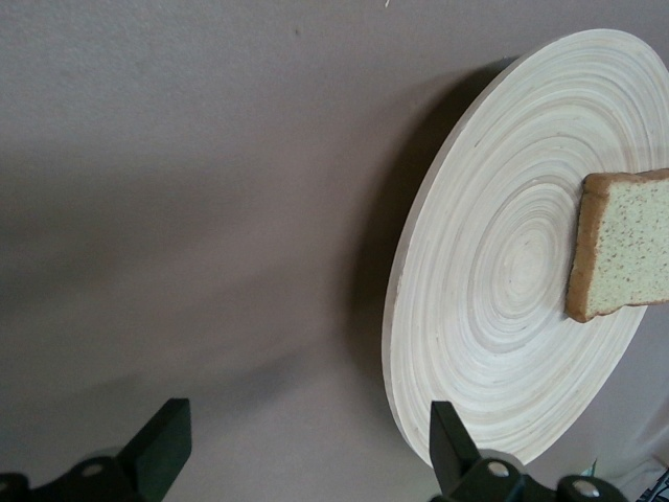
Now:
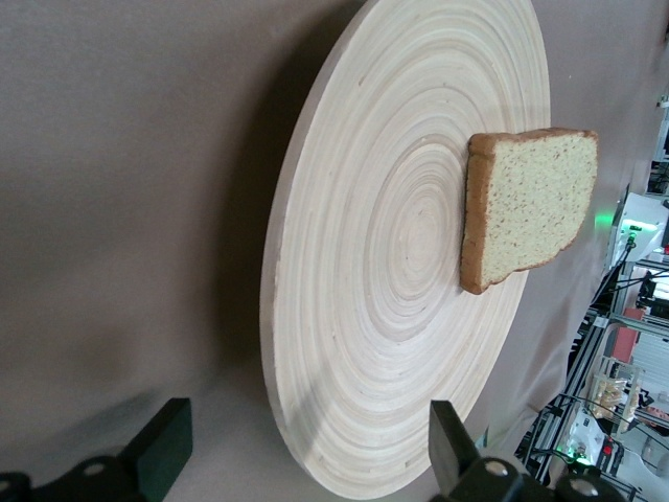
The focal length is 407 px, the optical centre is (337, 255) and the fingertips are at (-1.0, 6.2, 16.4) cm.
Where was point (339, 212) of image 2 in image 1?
[450, 241]
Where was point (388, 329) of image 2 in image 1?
[486, 341]
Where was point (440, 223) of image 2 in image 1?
[547, 253]
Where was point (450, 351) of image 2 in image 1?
[548, 372]
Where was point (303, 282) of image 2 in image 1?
[417, 292]
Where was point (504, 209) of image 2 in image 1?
[617, 245]
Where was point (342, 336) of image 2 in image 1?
[444, 339]
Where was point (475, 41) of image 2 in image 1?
[593, 95]
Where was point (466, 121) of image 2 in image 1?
[582, 163]
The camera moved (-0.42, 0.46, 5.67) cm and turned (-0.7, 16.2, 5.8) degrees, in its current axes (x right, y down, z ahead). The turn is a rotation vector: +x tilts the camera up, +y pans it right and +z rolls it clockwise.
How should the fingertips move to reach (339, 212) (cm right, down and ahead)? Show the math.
Same point in image 1: (450, 241)
Lens distortion: small
Without the rotation = (450, 241) rotated by (0.7, -16.2, -5.8) degrees = (330, 231)
Parallax in y = 231 - 212 = 19 px
Pixels from centre = 231 - 255 = -24 px
Depth = (focal length × move down - pixels from centre × move ahead) / parallax = (407 × 0.46 - (-24) × 5.67) / 19 = (187.22 - (-136.08)) / 19 = 323.3 / 19 = 17.0 cm
Right of the camera = (x - centre x) × depth / focal length = (339 - 337) × 17.0 / 407 = 0.1 cm
Down from the camera = (y - centre y) × depth / focal length = (212 - 255) × 17.0 / 407 = -1.8 cm
Offset = (right, down, depth) - fingertips = (0.1, -1.8, 17.0) - (-1.0, 6.2, 16.4) = (1.1, -8.0, 0.6) cm
Is that point where the fingertips would close? no
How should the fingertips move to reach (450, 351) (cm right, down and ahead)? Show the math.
Same point in image 1: (548, 372)
Lens distortion: small, but the shift is too small to rely on once the turn is undone
Depth by eye ≈ 31.4 cm
Right of the camera = (x - centre x) × depth / focal length = (450 - 337) × 31.4 / 407 = 8.7 cm
Down from the camera = (y - centre y) × depth / focal length = (351 - 255) × 31.4 / 407 = 7.4 cm
Offset = (right, down, depth) - fingertips = (8.7, 7.4, 31.4) - (-1.0, 6.2, 16.4) = (9.7, 1.2, 15.0) cm
Is that point where the fingertips would close? no
